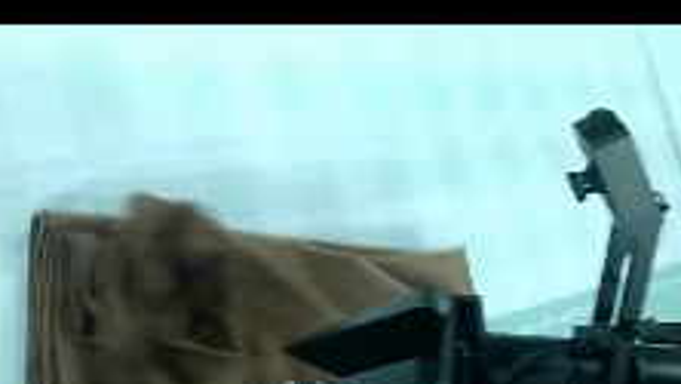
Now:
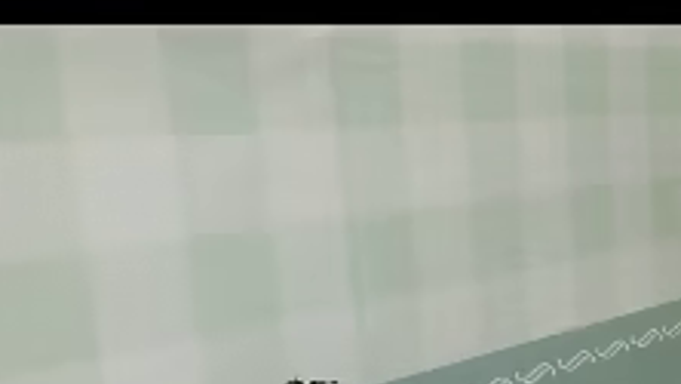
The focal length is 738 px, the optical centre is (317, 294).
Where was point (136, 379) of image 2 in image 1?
out of view
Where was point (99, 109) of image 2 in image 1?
out of view
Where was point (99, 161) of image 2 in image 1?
out of view
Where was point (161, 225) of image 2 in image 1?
out of view
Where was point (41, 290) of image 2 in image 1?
out of view
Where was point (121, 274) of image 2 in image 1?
out of view
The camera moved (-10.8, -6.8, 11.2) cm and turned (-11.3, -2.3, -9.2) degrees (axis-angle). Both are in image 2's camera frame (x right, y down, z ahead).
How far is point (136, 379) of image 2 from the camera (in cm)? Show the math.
Same point in image 1: out of view, so can't triangulate
Estimated depth: about 28.4 cm
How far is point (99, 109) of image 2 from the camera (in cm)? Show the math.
Same point in image 1: out of view, so can't triangulate
Estimated depth: about 27.1 cm
